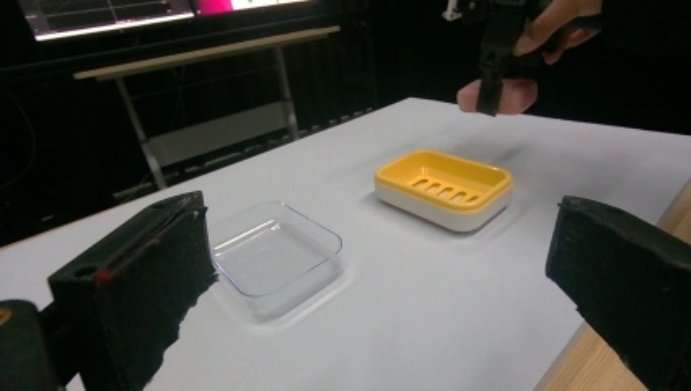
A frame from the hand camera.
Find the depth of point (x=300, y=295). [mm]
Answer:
The camera is 289 mm from point (x=300, y=295).
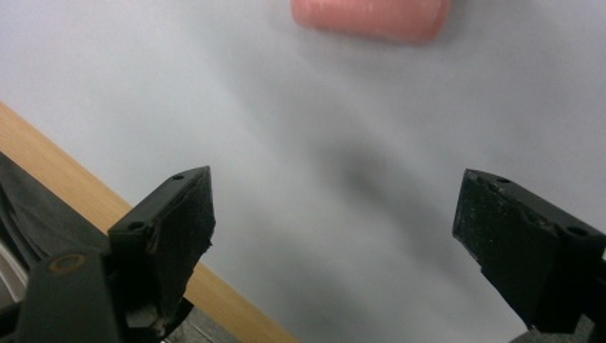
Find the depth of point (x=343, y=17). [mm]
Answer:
The camera is 106 mm from point (x=343, y=17).
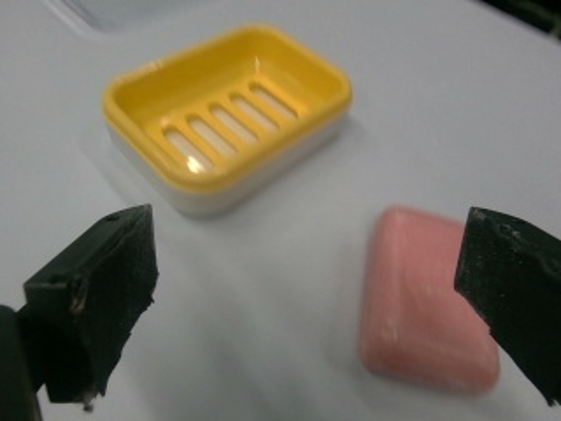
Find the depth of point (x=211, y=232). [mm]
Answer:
The camera is 199 mm from point (x=211, y=232).
